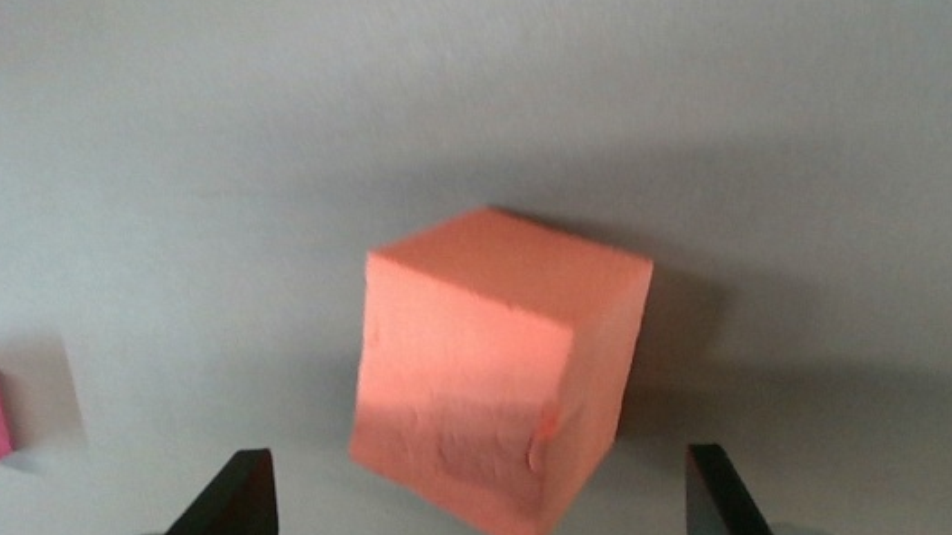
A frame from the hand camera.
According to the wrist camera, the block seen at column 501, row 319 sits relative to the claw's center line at 0.038 m up.
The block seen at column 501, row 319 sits 0.147 m from the camera.
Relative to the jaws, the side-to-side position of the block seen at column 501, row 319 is 0.005 m right.
